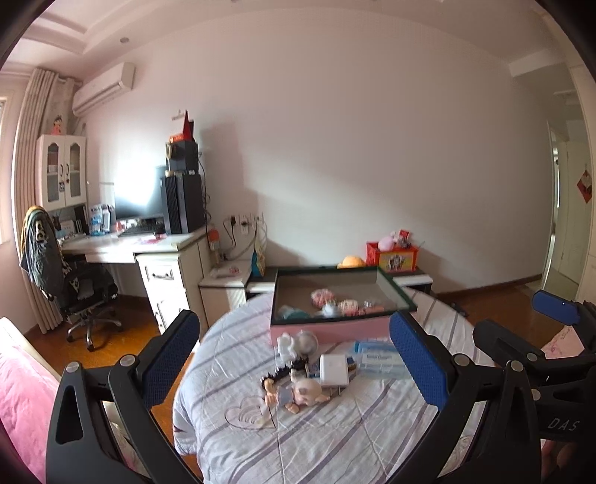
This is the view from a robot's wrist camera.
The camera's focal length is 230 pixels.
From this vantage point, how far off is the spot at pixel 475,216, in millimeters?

Roughly 1505 millimeters from the viewpoint.

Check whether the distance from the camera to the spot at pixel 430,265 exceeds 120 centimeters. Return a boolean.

True

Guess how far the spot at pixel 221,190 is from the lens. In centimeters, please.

About 152.4 centimeters.

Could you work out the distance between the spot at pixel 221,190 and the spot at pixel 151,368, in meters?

Just about 1.585 meters.

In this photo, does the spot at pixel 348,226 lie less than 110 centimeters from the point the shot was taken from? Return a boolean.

False

